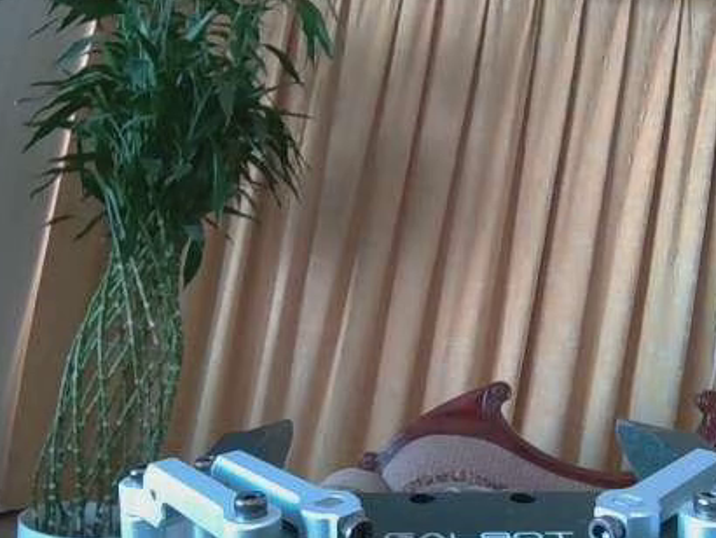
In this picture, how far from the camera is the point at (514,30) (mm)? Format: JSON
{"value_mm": 2491}
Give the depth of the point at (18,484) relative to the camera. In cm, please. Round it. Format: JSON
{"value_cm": 271}
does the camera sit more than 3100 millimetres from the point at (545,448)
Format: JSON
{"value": false}
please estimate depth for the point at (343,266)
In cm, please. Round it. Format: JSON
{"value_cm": 256}
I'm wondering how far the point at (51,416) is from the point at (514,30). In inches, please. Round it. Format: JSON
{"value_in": 88}
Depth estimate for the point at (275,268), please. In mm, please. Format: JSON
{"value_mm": 2602}
